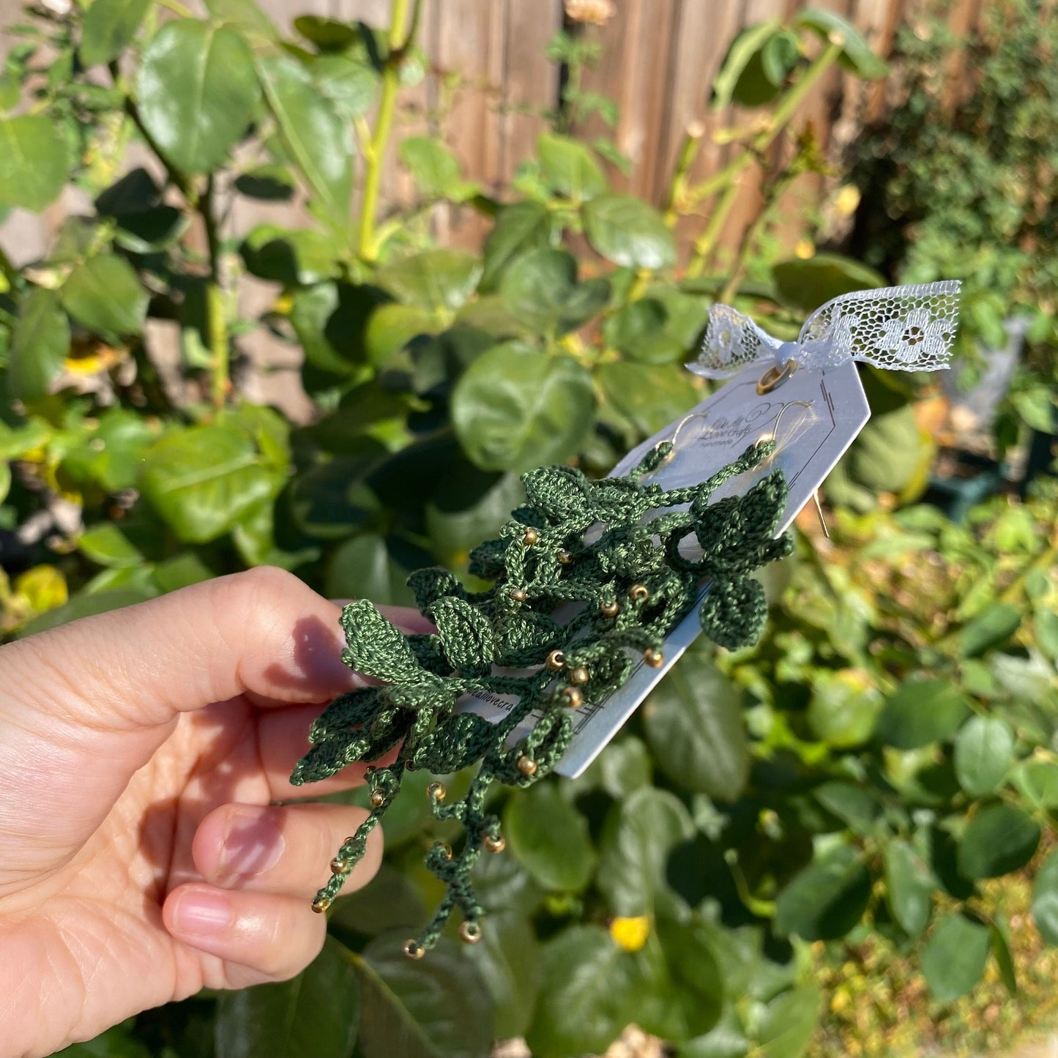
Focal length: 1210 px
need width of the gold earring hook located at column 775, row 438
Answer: 0.4 inches
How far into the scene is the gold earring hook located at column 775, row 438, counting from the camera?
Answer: 8.3 inches
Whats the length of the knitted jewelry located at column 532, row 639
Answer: 4.4 inches
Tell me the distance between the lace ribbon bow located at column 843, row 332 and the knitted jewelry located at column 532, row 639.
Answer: 3.0 inches
